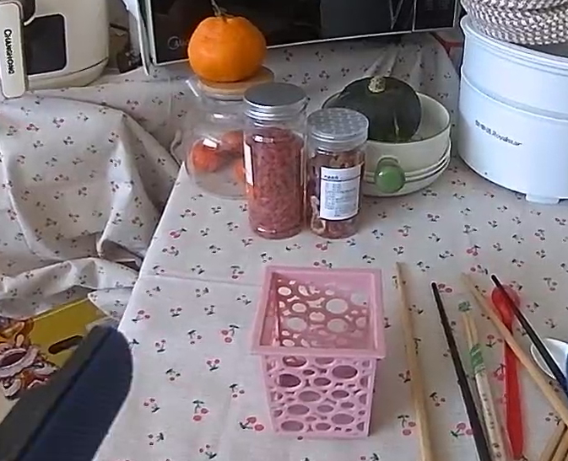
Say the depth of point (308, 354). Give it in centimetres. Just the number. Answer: 28.6
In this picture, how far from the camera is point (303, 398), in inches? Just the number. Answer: 12.5
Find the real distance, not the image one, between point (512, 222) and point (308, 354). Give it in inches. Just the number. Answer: 13.7
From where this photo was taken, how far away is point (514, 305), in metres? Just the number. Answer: 0.412
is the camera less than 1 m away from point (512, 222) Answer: Yes.
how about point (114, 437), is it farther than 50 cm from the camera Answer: No.
